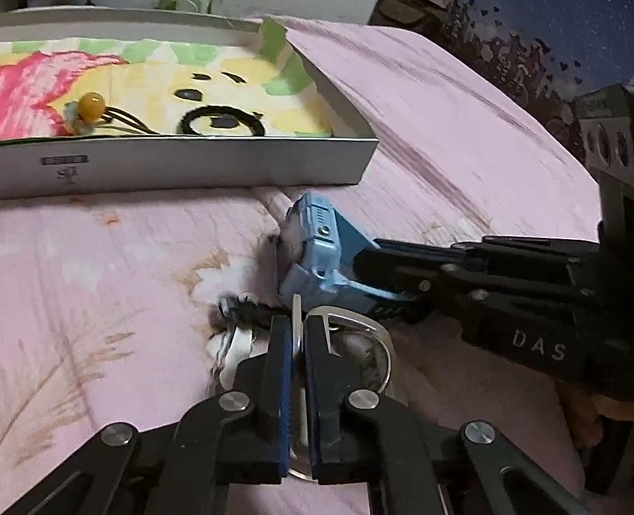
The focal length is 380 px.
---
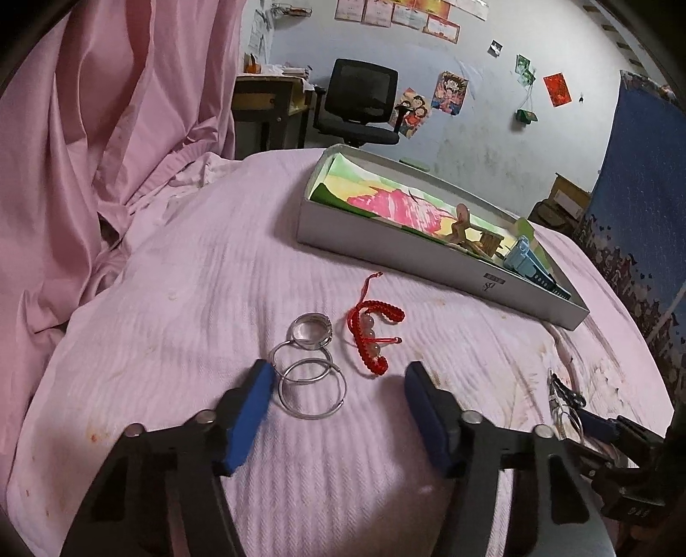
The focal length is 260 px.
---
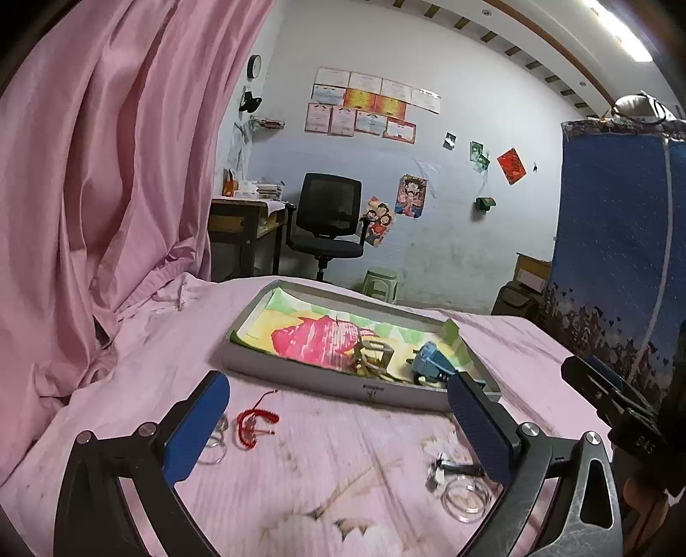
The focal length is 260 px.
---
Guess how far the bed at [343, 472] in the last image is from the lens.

6.6in.

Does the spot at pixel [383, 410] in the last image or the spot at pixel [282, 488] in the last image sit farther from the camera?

The spot at pixel [383, 410] in the last image.

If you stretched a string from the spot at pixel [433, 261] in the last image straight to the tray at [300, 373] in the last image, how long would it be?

89.6in.

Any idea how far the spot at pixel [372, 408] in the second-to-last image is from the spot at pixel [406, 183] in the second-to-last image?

14.4in.

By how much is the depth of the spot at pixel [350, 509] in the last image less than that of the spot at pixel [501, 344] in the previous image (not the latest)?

1.0in.

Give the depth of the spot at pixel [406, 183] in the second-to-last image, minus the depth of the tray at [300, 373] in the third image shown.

4.6in.

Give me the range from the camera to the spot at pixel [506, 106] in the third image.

71.1in.

